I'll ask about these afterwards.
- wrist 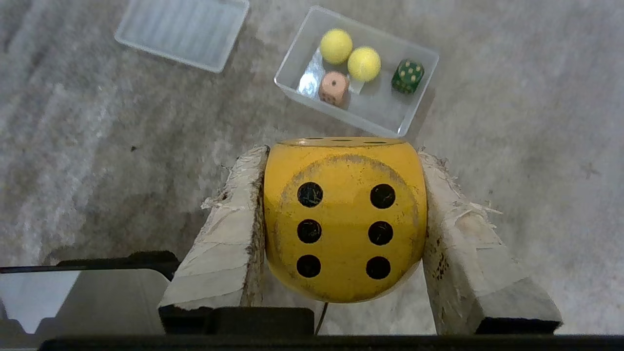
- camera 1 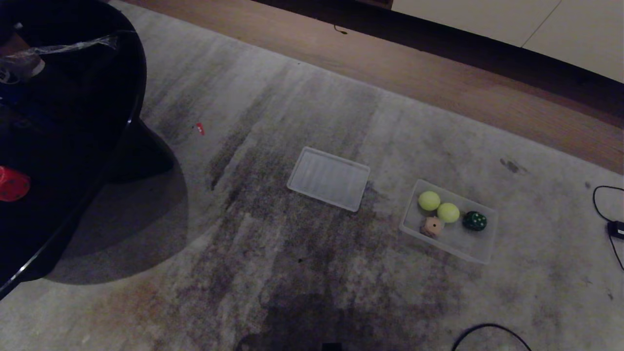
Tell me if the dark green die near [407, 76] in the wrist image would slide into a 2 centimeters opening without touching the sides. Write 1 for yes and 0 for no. 0
